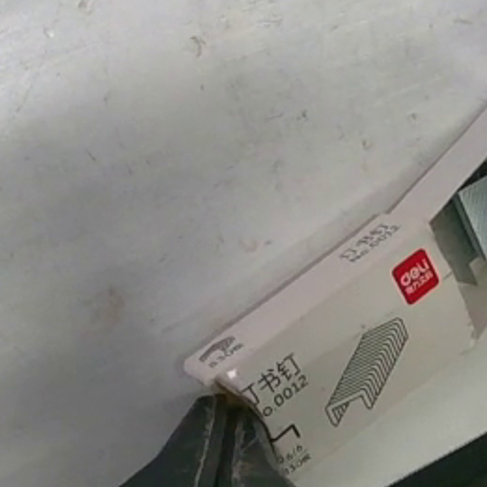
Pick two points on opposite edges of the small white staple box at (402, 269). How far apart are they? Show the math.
Real size ≈ 3.2 cm
Endpoints: (366, 227), (469, 347)
Apparent size = sqrt((469 - 366)^2 + (347 - 227)^2) = 158 px
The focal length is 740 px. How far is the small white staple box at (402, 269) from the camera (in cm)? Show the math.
Distance from the camera = focal length * real size / apparent size = 740 * 3.2 / 158 = 15.0 cm
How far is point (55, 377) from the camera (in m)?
0.139
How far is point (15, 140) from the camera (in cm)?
12.7
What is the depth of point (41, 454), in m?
0.142
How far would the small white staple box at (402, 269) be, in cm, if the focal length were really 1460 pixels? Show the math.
Distance from the camera = focal length * real size / apparent size = 1460 * 3.2 / 158 = 29.6 cm
